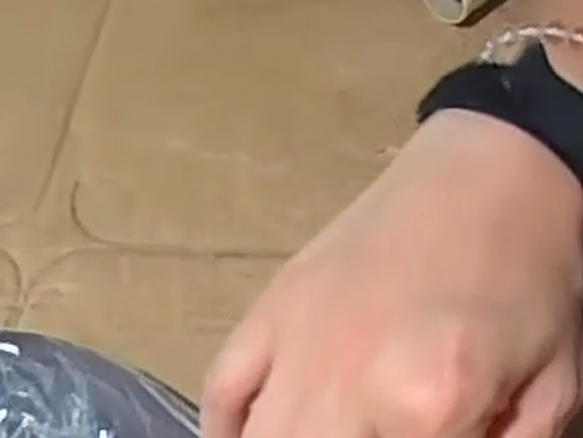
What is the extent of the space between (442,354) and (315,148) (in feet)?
0.645

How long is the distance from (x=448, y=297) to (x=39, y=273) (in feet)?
0.657

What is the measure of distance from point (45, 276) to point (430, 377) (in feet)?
0.663

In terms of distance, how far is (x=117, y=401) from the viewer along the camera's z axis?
0.327m

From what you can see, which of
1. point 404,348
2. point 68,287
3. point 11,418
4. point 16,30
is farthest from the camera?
point 16,30

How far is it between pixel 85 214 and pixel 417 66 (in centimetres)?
16.2

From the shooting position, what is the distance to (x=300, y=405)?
250 mm

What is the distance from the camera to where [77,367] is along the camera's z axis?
1.096ft

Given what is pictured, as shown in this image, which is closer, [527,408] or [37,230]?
[527,408]

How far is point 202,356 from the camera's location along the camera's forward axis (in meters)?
0.360

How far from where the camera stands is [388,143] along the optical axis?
41.6 cm

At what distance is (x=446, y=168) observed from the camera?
26.5cm

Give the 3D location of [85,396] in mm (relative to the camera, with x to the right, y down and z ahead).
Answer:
(-67, 58, 329)

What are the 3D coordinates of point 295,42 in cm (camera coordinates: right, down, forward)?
(0.2, -8.5, 45.8)

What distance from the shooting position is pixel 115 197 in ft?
1.343

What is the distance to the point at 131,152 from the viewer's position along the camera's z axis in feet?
1.380

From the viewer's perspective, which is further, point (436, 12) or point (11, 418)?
point (436, 12)

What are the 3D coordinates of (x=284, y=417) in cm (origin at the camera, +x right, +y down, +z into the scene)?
(-0.1, 5.1, 25.3)

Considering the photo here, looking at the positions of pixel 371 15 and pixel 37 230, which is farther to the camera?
pixel 371 15

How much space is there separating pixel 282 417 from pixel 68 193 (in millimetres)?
192

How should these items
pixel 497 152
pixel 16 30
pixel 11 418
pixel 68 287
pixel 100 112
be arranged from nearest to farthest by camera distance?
pixel 497 152, pixel 11 418, pixel 68 287, pixel 100 112, pixel 16 30

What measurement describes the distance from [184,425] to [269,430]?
0.074 m

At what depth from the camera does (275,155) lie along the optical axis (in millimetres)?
418
